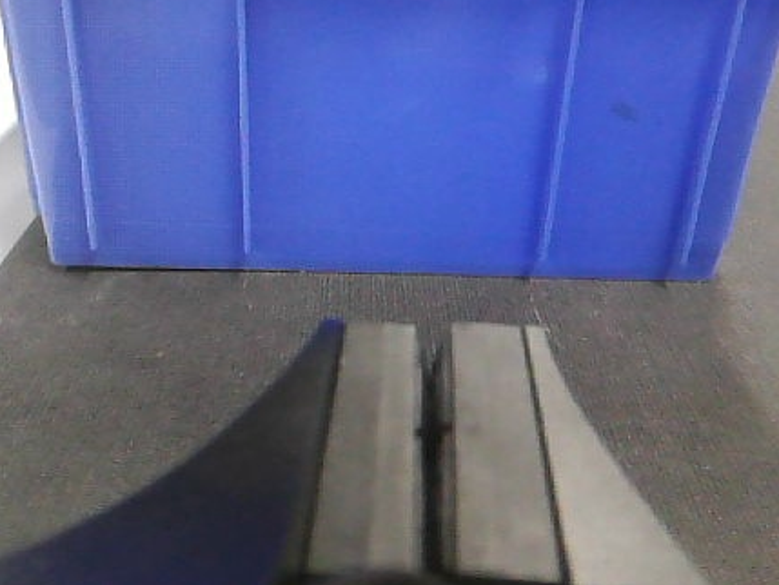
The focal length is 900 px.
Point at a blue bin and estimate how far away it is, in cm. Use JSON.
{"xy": [309, 46], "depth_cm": 37.0}
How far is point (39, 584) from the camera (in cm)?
6.7
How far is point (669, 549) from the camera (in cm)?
7.6
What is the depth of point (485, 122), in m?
0.391
